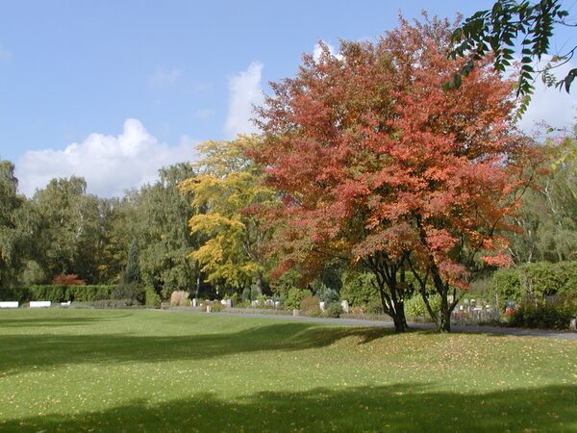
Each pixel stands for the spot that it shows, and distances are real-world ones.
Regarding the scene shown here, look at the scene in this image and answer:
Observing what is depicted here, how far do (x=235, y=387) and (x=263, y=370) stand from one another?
273 cm

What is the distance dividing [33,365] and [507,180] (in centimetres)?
1445

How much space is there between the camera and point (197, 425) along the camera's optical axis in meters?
7.06

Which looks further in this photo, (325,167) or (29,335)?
(29,335)

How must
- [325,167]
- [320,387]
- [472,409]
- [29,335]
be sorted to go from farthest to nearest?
1. [29,335]
2. [325,167]
3. [320,387]
4. [472,409]

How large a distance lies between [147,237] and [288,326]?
3946 cm

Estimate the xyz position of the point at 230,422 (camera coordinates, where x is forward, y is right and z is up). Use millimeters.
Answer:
(7207, -755, -2678)

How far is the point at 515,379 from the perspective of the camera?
427 inches

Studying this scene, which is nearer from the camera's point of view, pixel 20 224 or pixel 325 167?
pixel 325 167

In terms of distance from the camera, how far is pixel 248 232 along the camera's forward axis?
159 ft

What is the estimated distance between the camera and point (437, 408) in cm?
780

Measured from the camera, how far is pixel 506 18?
4.00 meters

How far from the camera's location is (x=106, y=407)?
845cm

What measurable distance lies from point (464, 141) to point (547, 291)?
10677 mm

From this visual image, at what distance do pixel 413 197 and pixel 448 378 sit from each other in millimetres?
5681

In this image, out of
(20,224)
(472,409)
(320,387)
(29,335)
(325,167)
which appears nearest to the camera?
(472,409)

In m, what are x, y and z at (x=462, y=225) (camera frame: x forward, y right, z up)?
(16.72, 5.23, -0.28)

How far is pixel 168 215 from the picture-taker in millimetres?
57469

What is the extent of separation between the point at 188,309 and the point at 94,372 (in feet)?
122

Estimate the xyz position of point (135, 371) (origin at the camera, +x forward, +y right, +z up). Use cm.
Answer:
(1291, -357, -361)

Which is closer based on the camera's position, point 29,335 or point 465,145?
point 465,145

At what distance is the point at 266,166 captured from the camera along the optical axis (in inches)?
759

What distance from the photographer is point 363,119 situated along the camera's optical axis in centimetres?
1689
